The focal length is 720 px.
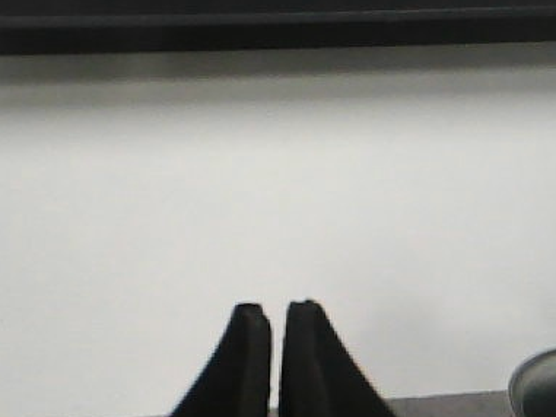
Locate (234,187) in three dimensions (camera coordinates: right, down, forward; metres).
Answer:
(-0.033, -0.016, 0.534)

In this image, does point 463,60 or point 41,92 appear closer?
point 41,92

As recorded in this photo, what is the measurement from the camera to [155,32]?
42.6 cm

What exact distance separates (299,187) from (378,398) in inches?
17.97

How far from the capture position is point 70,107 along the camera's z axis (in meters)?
0.50

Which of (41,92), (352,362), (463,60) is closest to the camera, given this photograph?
(352,362)

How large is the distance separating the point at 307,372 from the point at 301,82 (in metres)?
0.44

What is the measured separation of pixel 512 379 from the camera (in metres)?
0.37

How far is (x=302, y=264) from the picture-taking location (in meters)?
0.56

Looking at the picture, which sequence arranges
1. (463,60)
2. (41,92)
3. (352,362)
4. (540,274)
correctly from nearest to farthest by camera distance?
(352,362) → (41,92) → (463,60) → (540,274)

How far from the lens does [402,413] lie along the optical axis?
59.3cm

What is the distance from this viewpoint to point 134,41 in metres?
0.43

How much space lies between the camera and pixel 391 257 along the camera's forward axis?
57.1cm

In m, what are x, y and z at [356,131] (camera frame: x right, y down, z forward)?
(0.059, -0.057, 0.532)

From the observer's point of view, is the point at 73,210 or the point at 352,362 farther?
the point at 73,210

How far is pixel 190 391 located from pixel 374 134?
0.46m

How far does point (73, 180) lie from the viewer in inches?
20.29

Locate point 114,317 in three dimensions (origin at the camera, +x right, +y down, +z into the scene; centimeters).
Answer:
(-12.5, 8.2, 55.9)

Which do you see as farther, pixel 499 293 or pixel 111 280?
pixel 499 293

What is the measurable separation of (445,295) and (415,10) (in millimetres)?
247

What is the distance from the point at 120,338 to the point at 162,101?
190mm

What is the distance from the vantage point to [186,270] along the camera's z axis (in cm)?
55.2

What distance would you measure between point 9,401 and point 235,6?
14.05 inches
